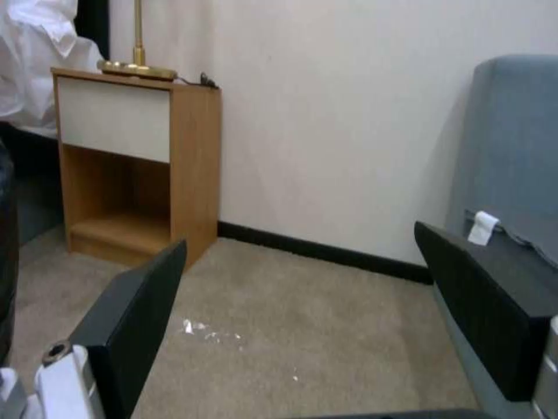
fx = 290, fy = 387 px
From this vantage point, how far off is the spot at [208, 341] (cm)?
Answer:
Depth: 67.5 centimeters.
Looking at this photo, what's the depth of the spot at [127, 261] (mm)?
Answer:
About 891 millimeters from the camera.
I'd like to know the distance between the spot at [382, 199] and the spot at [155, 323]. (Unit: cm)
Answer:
They're about 98.9 centimeters apart.
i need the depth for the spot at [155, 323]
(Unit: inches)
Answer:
3.8 inches.
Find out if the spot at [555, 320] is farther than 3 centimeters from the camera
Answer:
yes
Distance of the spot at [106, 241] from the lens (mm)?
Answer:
895 millimeters.
